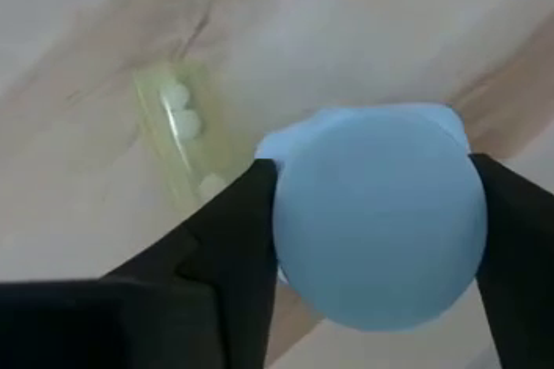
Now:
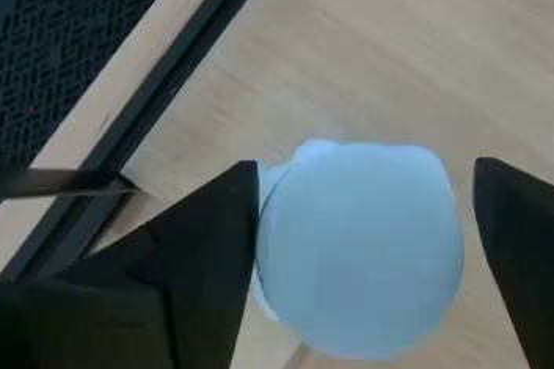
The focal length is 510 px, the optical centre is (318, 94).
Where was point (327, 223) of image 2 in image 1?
moved
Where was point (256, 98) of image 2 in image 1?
out of view
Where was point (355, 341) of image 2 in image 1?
moved
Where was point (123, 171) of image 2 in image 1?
out of view
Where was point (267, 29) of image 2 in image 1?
out of view
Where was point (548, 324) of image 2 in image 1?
on the gripper
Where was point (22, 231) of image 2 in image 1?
out of view
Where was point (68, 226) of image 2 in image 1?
out of view
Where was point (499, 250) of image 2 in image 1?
on the gripper
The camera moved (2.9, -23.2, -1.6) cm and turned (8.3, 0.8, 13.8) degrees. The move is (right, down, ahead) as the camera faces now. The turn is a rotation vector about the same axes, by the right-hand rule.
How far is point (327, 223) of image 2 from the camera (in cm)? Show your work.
In image 1: it moved, so can't triangulate
Depth ≈ 9.1 cm
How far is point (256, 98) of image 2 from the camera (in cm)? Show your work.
In image 1: out of view, so can't triangulate
Depth ≈ 17.9 cm
